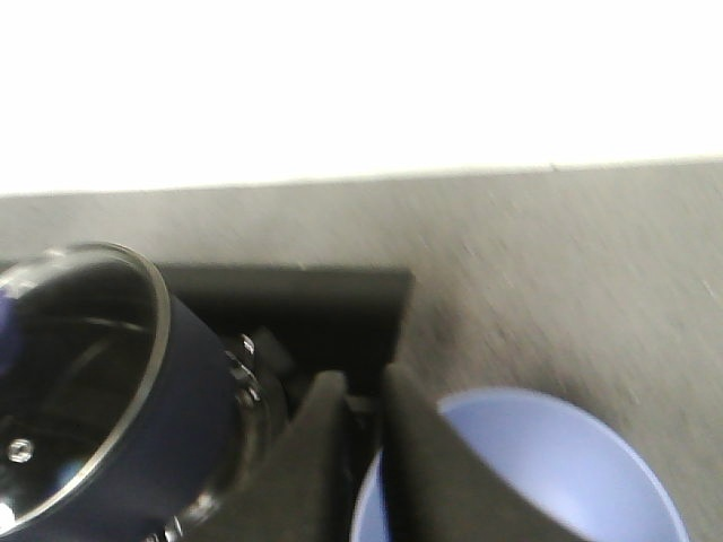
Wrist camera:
the spot at (x=588, y=358) depth (from camera) = 36.9 centimeters
distance camera to the spot at (x=637, y=191) = 43.6 centimeters
range to the spot at (x=520, y=260) = 43.2 centimeters
viewer distance to the spot at (x=511, y=497) = 6.9 centimeters
